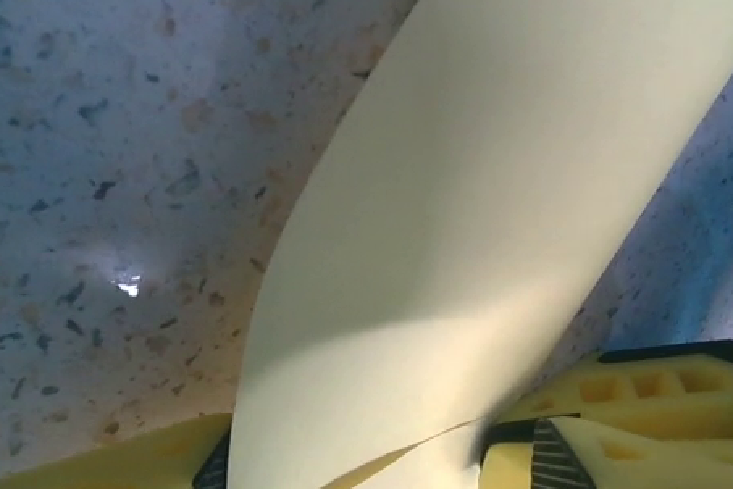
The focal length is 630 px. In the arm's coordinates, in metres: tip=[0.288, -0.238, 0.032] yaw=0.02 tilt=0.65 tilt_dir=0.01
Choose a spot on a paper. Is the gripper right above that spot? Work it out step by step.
Paper: at (564, 54)
Going straight down, the gripper lands at: (343, 391)
Error right in the image ≈ 0.046 m
Error up in the image ≈ 0.048 m
Image right, in the arm's axes = (cos(yaw), sin(yaw)) = (cos(0.02), sin(0.02)) = (1.000, 0.020)
Image up, in the arm's axes = (-sin(yaw), cos(yaw)) = (-0.020, 1.000)
Move = error right × image right + error up × image up = 0.046 × (1.000, 0.020) + 0.048 × (-0.020, 1.000) = (0.045, 0.049) m
Target = tip + move = (0.288, -0.238) + (0.045, 0.049) = (0.333, -0.189) m
Distance to move = √(0.045² + 0.049²) = 0.067 m
Lined up (within 0.02 m)? 0.067 ≥ 0.02, so no
